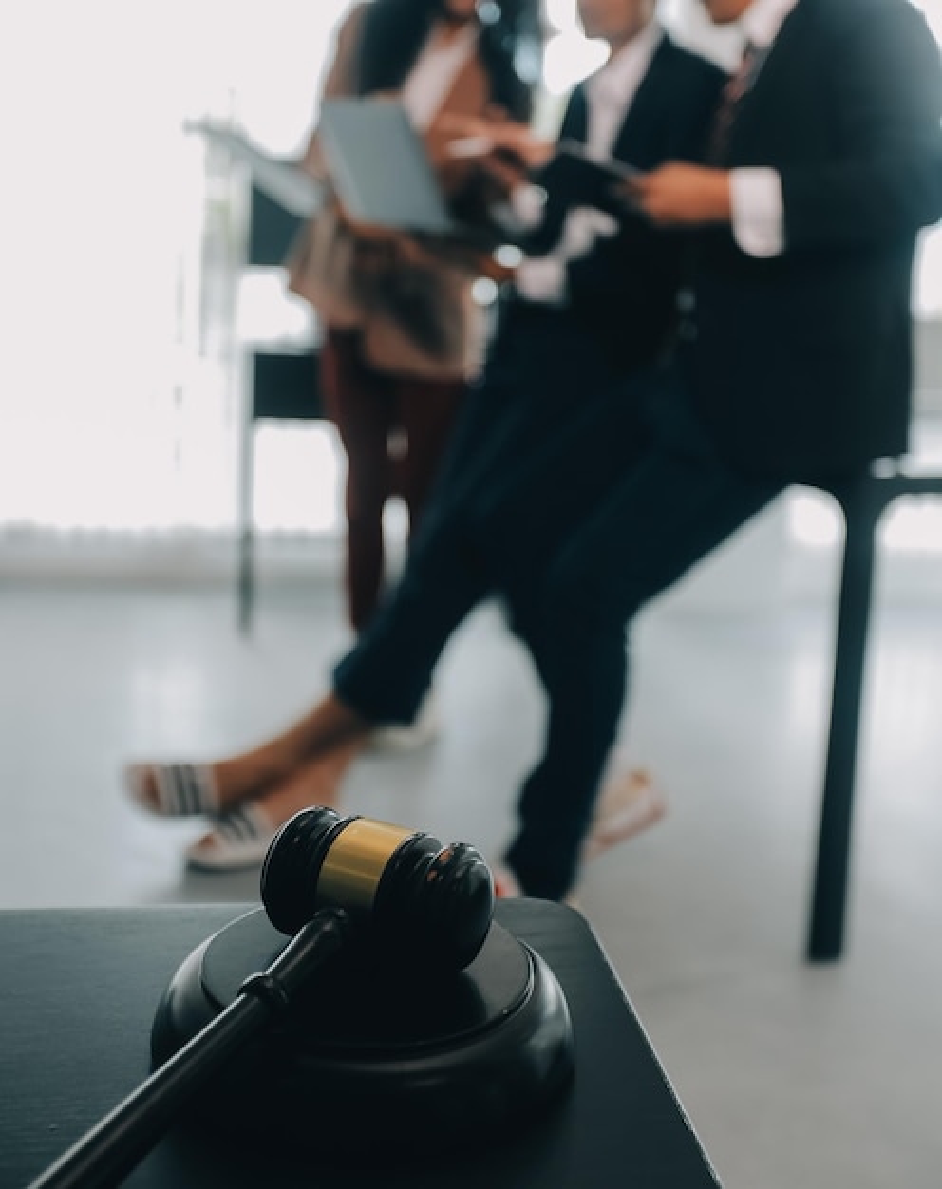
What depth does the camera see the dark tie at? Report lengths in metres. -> 2.66 m
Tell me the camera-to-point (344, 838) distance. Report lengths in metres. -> 1.63 m
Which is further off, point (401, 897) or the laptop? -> The laptop
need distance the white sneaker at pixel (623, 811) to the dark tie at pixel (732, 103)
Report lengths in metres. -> 1.10 m
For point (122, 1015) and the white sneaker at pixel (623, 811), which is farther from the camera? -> The white sneaker at pixel (623, 811)
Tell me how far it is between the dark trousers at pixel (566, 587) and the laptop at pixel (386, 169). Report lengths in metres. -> 0.81 m
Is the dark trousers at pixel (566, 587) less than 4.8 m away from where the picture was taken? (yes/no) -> Yes
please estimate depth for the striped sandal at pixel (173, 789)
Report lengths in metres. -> 2.93 m
